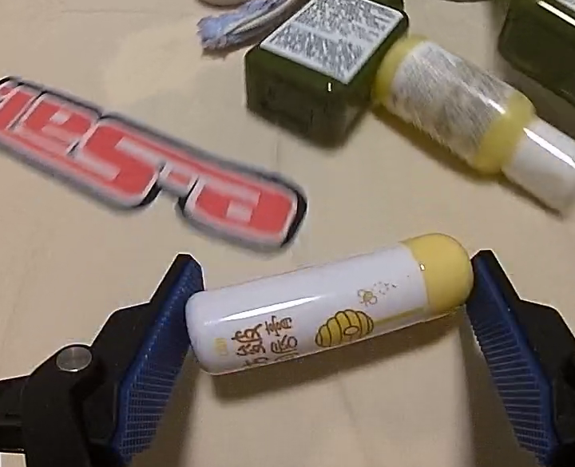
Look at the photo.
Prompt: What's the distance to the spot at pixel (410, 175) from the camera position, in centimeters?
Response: 16.2 cm.

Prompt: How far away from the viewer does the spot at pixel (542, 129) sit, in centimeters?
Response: 14.3 cm.

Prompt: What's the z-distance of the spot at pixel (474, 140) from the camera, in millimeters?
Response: 148 mm.

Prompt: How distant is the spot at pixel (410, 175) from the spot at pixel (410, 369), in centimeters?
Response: 6.7 cm.

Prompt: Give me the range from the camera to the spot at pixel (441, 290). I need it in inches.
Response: 4.3 in.

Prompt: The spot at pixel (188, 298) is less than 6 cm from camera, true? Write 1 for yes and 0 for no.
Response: 0

